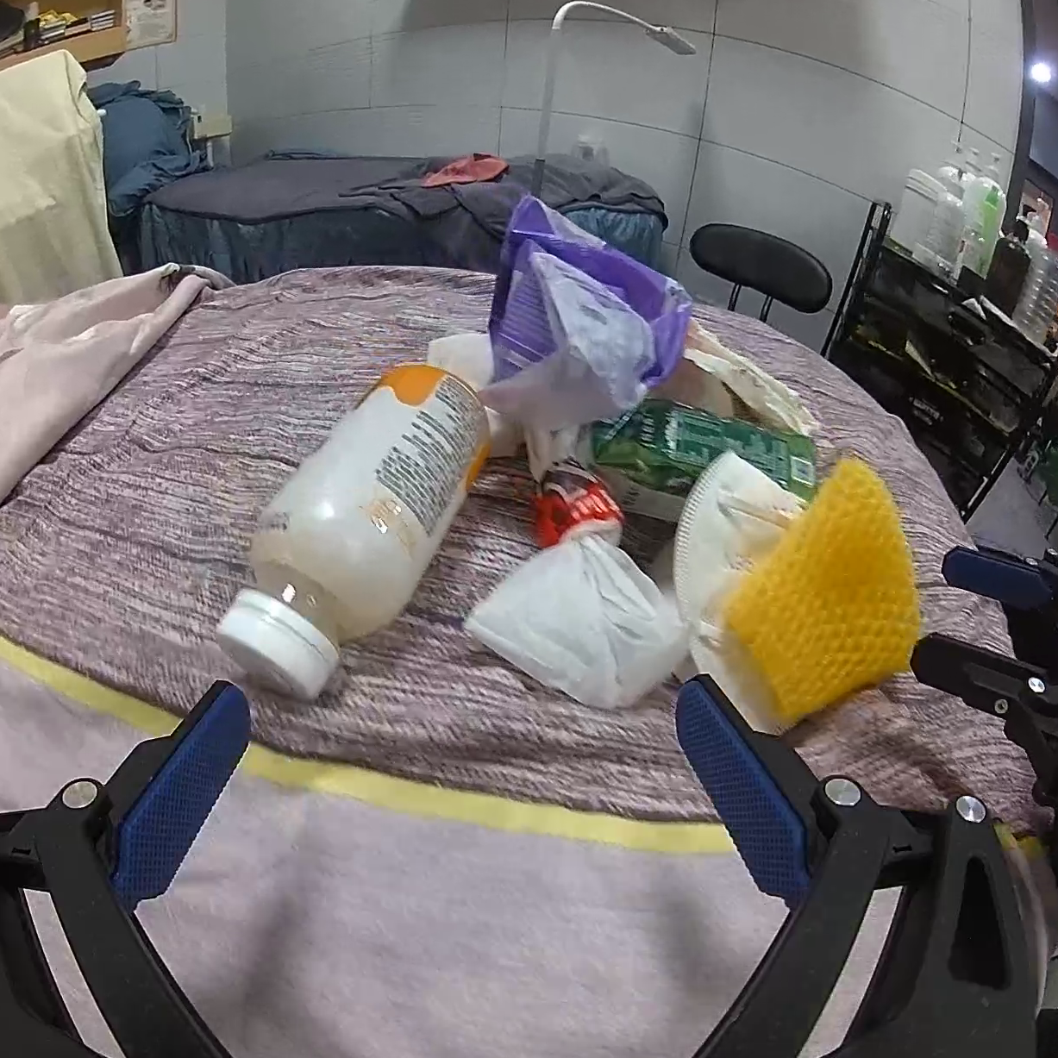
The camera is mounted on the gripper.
Input: Is the bottle near (341, 547) more than 5 inches in width? True or false?
Output: False.
Input: How far would I have to move to get from the bottle near (341, 547) to the white face mask near (739, 512) in a straight line in inches? Just the number.
Output: 6.0
